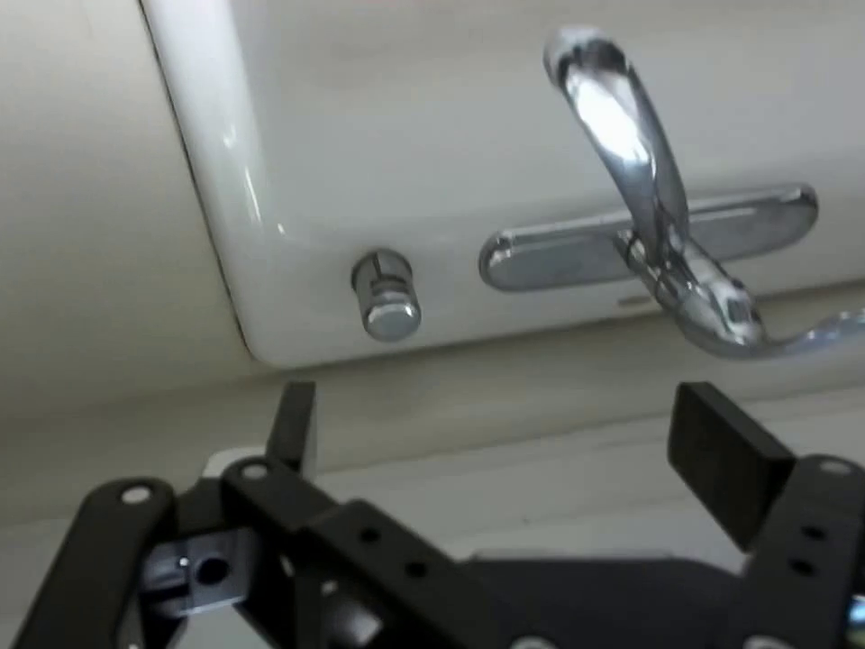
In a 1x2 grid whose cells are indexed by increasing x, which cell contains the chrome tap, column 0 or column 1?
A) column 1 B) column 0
A

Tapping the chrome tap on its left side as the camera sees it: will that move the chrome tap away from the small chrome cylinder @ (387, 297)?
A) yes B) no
A

